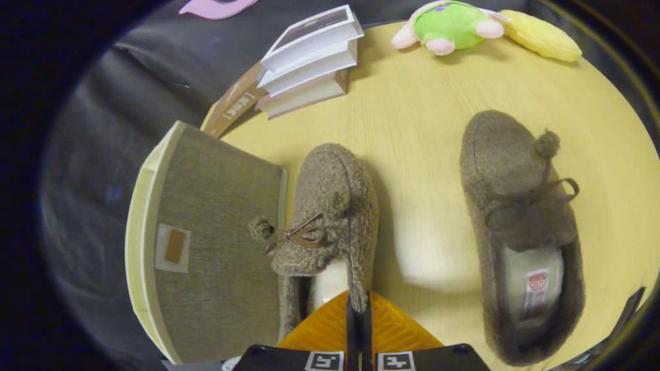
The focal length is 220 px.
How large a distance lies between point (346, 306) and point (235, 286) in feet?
0.47

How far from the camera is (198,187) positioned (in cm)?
18.5

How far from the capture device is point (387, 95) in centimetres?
28.3

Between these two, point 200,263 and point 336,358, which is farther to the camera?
point 200,263

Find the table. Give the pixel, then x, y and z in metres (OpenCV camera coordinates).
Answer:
(417, 116), at (0.104, -0.101, 0.241)

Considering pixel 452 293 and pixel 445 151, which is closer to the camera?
pixel 452 293

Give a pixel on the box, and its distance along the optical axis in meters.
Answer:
[213, 248], 0.183 meters

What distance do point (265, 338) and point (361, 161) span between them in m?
0.28

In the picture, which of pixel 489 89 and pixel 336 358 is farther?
pixel 489 89

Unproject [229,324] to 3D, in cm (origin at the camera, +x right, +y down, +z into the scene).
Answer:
(-11.3, 15.6, 16.2)

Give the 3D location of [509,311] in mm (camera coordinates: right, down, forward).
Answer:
(113, 91, 79)

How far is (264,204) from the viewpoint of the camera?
26.7cm

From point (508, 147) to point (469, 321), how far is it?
0.17m

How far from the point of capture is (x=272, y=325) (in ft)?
0.69

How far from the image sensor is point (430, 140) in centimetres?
21.8

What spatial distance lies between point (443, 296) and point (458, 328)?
41 mm

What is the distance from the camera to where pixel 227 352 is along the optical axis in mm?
138

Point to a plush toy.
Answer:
(454, 26)

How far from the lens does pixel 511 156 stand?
10.8 centimetres

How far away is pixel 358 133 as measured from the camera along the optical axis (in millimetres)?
275
